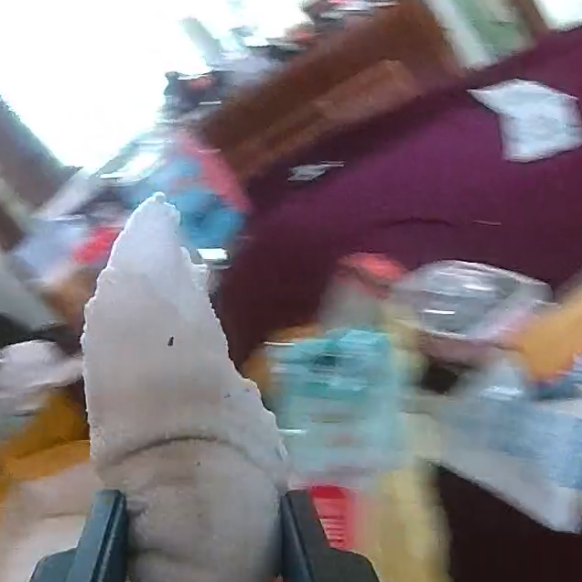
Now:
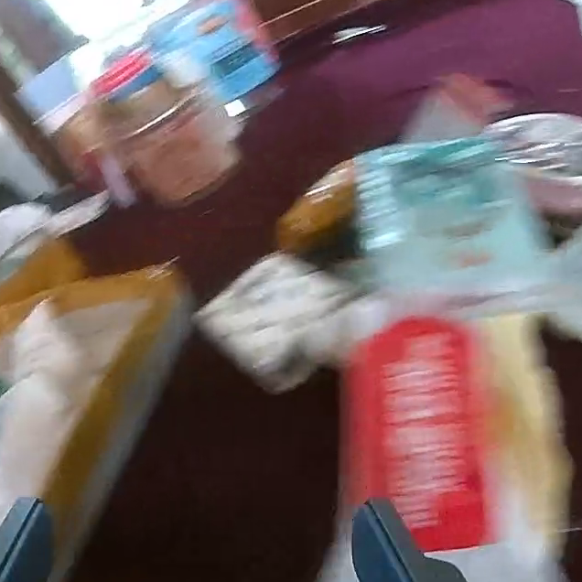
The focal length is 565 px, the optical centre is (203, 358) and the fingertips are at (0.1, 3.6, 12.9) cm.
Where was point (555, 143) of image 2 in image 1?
[449, 296]
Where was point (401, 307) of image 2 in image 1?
[304, 478]
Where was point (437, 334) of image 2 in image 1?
[329, 498]
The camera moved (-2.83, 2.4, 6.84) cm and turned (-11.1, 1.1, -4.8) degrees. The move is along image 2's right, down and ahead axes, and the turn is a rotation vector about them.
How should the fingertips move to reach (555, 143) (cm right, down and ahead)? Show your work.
In image 1: (449, 296)
Lens distortion: too large to triangulate
Depth by eye: about 22.1 cm
Right of the camera: about 17.2 cm
Down from the camera: about -10.5 cm
Offset = (right, down, depth) - fingertips = (17.2, -10.5, 22.1) - (0.1, 3.6, 12.9) = (17.1, -14.1, 9.2) cm
Would closing now pinch that exact spot? no
